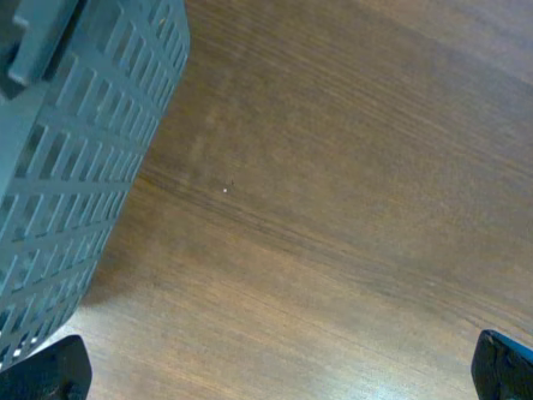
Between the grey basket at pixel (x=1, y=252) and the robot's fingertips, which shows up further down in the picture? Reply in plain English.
In the picture, the robot's fingertips appear further down.
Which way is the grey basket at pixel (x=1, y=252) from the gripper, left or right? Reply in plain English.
Relative to my fingers, the grey basket at pixel (x=1, y=252) is on my left.
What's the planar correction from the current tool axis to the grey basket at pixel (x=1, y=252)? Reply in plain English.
The in-plane displacement from the gripper axis to the grey basket at pixel (x=1, y=252) amounts to 14.7 cm to the left and 3.3 cm down.
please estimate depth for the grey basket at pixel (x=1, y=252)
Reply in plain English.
By my estimate, the grey basket at pixel (x=1, y=252) is 20.1 cm from the camera.
